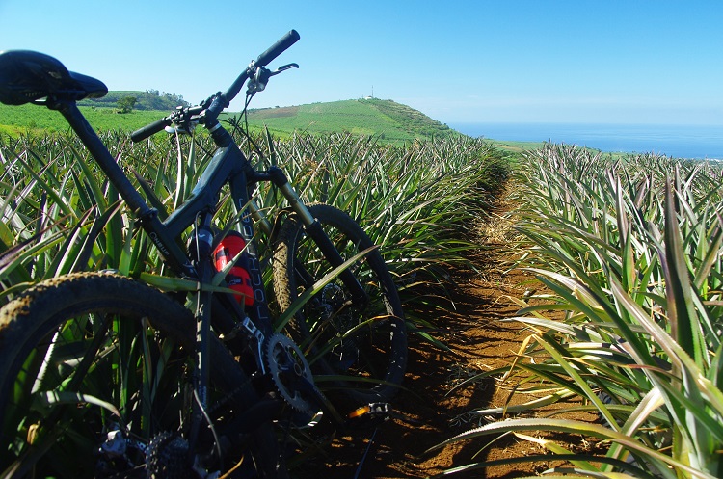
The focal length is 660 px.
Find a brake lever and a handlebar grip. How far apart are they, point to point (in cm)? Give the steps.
Brake lever: pixel (264, 77), depth ≈ 146.4 cm
Handlebar grip: pixel (278, 48), depth ≈ 144.7 cm
Offset across the image ≈ 6.7 cm
Depth offset = 146.4 - 144.7 = 1.7 cm
Distance = √(offset across the image² + depth offset²) = √(6.7² + 1.7²) = 6.9 cm
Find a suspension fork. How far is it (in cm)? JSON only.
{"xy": [318, 235], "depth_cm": 164.4}
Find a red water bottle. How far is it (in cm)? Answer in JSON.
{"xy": [238, 269], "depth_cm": 135.3}
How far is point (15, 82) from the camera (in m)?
1.000
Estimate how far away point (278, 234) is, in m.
1.588
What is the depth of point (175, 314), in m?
1.105
